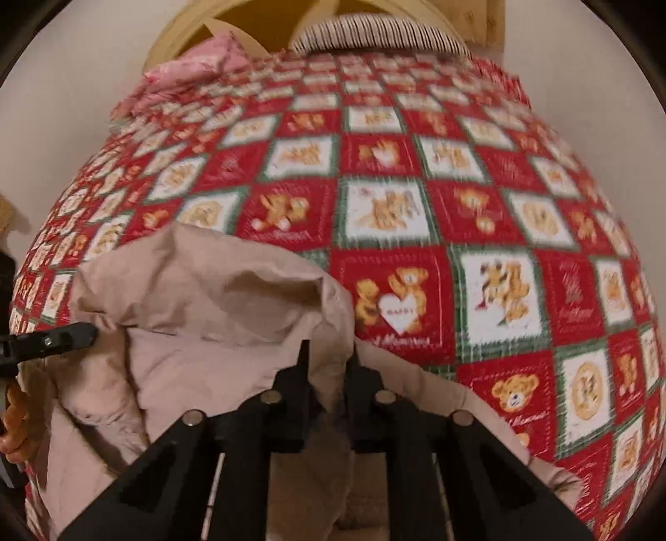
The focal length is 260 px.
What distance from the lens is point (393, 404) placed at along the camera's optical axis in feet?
0.233

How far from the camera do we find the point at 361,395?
0.080m

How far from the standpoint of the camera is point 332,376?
0.098 meters

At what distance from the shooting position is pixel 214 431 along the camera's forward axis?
64 millimetres

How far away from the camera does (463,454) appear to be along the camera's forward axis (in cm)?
4.9

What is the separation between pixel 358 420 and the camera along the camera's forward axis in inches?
2.72

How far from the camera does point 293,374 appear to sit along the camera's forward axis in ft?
0.302

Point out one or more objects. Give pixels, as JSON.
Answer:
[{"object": "striped pillow", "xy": [374, 35]}, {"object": "cream arched headboard", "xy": [416, 13]}]

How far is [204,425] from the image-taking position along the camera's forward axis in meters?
0.062

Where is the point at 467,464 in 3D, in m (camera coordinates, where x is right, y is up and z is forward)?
(0.035, -0.046, 0.046)

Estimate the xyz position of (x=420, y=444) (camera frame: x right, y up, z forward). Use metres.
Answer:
(0.024, -0.042, 0.054)

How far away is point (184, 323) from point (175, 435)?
12.0 cm
